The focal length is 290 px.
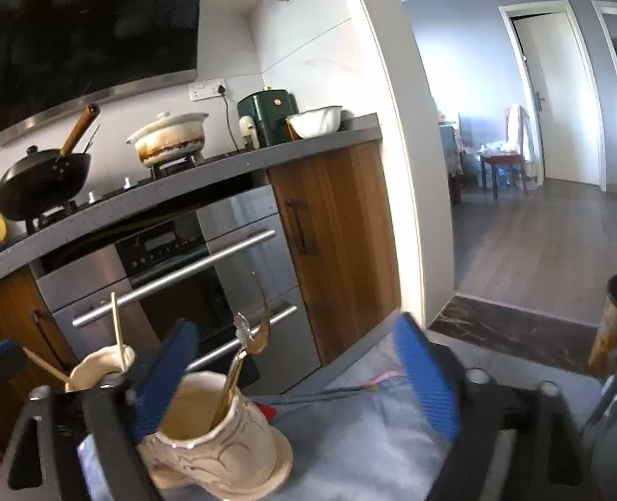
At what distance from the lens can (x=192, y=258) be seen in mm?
585

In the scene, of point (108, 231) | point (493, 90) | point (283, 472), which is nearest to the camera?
point (283, 472)

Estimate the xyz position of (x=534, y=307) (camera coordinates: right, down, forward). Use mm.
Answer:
(978, 248, 932)

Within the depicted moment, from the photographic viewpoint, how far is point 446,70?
8.404 ft

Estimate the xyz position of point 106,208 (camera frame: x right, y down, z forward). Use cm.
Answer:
(-37.6, -7.7, 43.2)

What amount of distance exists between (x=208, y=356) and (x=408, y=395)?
47.1 centimetres

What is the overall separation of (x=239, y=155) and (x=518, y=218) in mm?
2113

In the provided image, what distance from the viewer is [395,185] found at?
0.91 m

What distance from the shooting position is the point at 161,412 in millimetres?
73

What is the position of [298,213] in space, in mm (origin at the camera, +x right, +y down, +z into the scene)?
(-26, -97, 742)

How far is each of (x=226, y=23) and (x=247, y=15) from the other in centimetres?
12.7

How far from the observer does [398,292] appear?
1.10 m

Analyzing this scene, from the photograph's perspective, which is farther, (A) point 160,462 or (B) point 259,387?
(B) point 259,387

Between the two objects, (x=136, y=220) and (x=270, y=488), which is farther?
(x=136, y=220)

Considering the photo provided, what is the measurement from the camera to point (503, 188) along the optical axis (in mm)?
2461

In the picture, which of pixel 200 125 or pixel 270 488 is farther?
pixel 200 125

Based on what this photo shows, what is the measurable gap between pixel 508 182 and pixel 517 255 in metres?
1.54

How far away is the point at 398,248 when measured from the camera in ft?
3.35

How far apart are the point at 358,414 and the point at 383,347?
837 millimetres

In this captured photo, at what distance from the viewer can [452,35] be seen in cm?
225.9

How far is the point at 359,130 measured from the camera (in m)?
0.81

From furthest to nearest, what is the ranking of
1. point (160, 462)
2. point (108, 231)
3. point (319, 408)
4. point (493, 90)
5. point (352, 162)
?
point (493, 90)
point (352, 162)
point (108, 231)
point (319, 408)
point (160, 462)

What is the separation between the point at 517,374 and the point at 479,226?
1.39 meters
